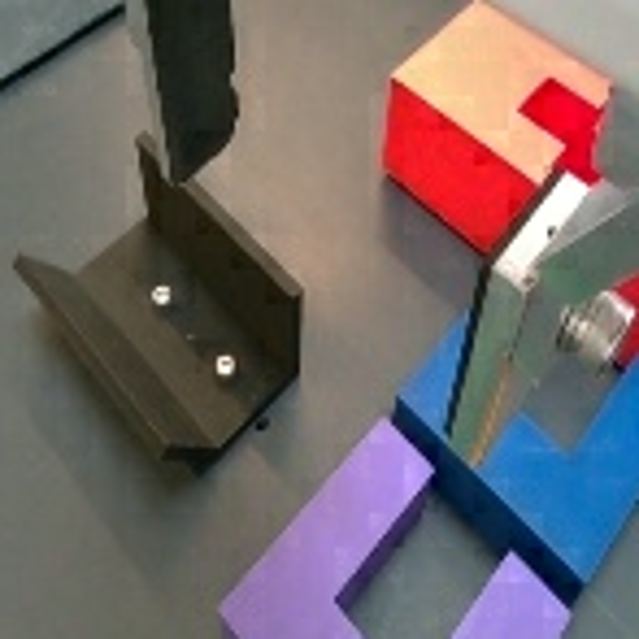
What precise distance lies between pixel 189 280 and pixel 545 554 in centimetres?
20.9

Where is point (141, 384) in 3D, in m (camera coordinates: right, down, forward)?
(-0.084, 0.023, 0.316)

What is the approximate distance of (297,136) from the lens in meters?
0.45

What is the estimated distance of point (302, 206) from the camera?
0.41 m

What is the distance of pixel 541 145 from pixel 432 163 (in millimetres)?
60

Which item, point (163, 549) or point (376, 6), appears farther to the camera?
point (376, 6)

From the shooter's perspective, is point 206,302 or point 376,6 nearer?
point 206,302

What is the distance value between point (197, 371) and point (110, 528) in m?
0.07

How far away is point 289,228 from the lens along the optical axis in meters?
0.41

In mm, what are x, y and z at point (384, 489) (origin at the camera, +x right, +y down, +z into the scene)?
(28, 55, 288)

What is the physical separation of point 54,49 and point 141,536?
298mm

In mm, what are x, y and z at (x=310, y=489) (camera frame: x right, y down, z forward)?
(-4, 61, 320)

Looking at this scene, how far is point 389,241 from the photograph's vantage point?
0.40m

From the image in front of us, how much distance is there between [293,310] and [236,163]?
139mm

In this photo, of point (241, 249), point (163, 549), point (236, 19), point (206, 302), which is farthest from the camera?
point (236, 19)

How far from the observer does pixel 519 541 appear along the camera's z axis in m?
0.29

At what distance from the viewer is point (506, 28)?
16.59 inches

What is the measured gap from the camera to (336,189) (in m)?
0.42

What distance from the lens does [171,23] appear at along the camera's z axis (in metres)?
0.16

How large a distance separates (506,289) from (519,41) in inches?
13.04

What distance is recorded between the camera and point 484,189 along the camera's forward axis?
0.38 meters

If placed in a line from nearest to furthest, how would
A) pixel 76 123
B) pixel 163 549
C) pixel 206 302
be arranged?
pixel 163 549
pixel 206 302
pixel 76 123

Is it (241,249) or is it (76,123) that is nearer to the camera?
(241,249)
